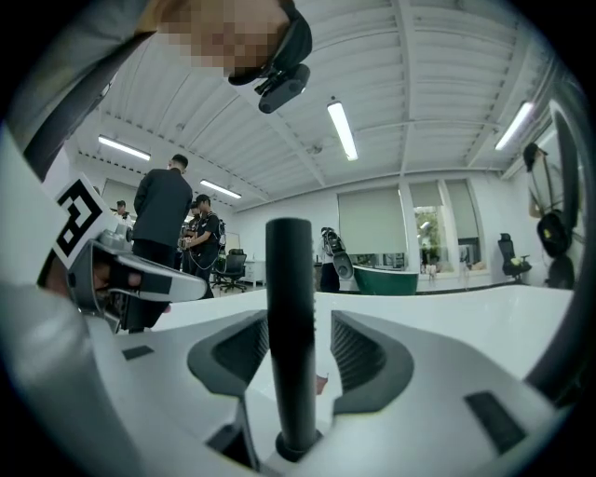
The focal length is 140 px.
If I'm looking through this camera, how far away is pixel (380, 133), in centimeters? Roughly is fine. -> 190 cm
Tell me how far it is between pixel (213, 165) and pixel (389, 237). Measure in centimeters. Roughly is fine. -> 434 cm
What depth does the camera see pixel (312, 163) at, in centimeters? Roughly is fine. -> 277 cm
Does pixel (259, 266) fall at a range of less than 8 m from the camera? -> yes
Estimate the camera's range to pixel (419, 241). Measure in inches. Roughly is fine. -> 100 in
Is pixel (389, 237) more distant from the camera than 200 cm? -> yes
